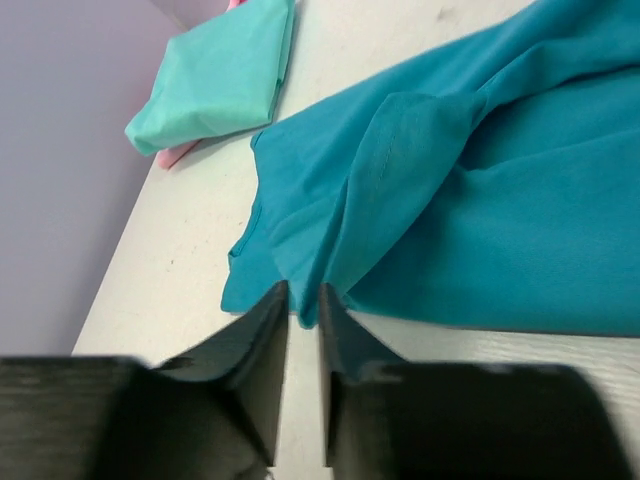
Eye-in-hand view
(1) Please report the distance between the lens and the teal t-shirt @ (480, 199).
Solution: Around 0.214 m.
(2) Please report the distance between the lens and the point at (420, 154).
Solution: Around 0.193 m.
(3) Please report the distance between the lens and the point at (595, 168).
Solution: Around 0.190 m.
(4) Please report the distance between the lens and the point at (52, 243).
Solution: Around 0.559 m.
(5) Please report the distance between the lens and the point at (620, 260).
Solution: Around 0.168 m.
